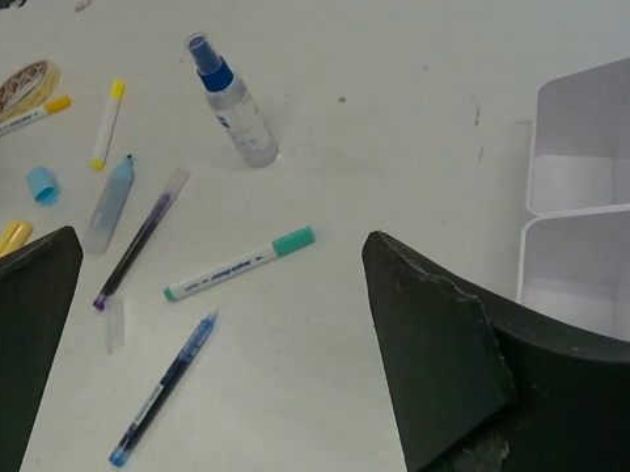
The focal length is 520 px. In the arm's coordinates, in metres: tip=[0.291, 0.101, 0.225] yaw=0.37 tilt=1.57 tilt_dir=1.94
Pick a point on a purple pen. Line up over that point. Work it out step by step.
Purple pen: pixel (165, 201)
Going straight down, the gripper lands at: (363, 421)
Error right in the image ≈ -0.147 m
Error up in the image ≈ 0.193 m
Image right, in the arm's axes = (cos(yaw), sin(yaw)) = (cos(0.37), sin(0.37)) = (0.932, 0.362)
Image up, in the arm's axes = (-sin(yaw), cos(yaw)) = (-0.362, 0.932)
Move = error right × image right + error up × image up = -0.147 × (0.932, 0.362) + 0.193 × (-0.362, 0.932) = (-0.207, 0.127) m
Goal = tip + move = (0.291, 0.101) + (-0.207, 0.127) = (0.084, 0.228) m
Distance to move = √((-0.207)² + 0.127²) = 0.243 m
Lined up to begin with (within 0.02 m)? 0.243 ≥ 0.02, so no
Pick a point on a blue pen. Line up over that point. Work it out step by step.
Blue pen: pixel (191, 348)
Going straight down, the gripper lands at: (363, 421)
Error right in the image ≈ -0.114 m
Error up in the image ≈ 0.058 m
Image right, in the arm's axes = (cos(yaw), sin(yaw)) = (cos(0.37), sin(0.37)) = (0.932, 0.362)
Image up, in the arm's axes = (-sin(yaw), cos(yaw)) = (-0.362, 0.932)
Move = error right × image right + error up × image up = -0.114 × (0.932, 0.362) + 0.058 × (-0.362, 0.932) = (-0.127, 0.013) m
Goal = tip + move = (0.291, 0.101) + (-0.127, 0.013) = (0.164, 0.114) m
Distance to move = √((-0.127)² + 0.013²) = 0.128 m
Lined up to begin with (within 0.02 m)? 0.128 ≥ 0.02, so no
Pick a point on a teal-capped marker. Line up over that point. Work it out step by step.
Teal-capped marker: pixel (301, 237)
Going straight down, the gripper lands at: (363, 421)
Error right in the image ≈ -0.027 m
Error up in the image ≈ 0.127 m
Image right, in the arm's axes = (cos(yaw), sin(yaw)) = (cos(0.37), sin(0.37)) = (0.932, 0.362)
Image up, in the arm's axes = (-sin(yaw), cos(yaw)) = (-0.362, 0.932)
Move = error right × image right + error up × image up = -0.027 × (0.932, 0.362) + 0.127 × (-0.362, 0.932) = (-0.071, 0.109) m
Goal = tip + move = (0.291, 0.101) + (-0.071, 0.109) = (0.220, 0.210) m
Distance to move = √((-0.071)² + 0.109²) = 0.130 m
Lined up to begin with (within 0.02 m)? 0.130 ≥ 0.02, so no
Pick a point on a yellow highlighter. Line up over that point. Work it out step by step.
Yellow highlighter: pixel (104, 139)
Going straight down, the gripper lands at: (363, 421)
Error right in the image ≈ -0.229 m
Error up in the image ≈ 0.292 m
Image right, in the arm's axes = (cos(yaw), sin(yaw)) = (cos(0.37), sin(0.37)) = (0.932, 0.362)
Image up, in the arm's axes = (-sin(yaw), cos(yaw)) = (-0.362, 0.932)
Move = error right × image right + error up × image up = -0.229 × (0.932, 0.362) + 0.292 × (-0.362, 0.932) = (-0.319, 0.189) m
Goal = tip + move = (0.291, 0.101) + (-0.319, 0.189) = (-0.028, 0.290) m
Distance to move = √((-0.319)² + 0.189²) = 0.371 m
Lined up to begin with (within 0.02 m)? 0.371 ≥ 0.02, so no
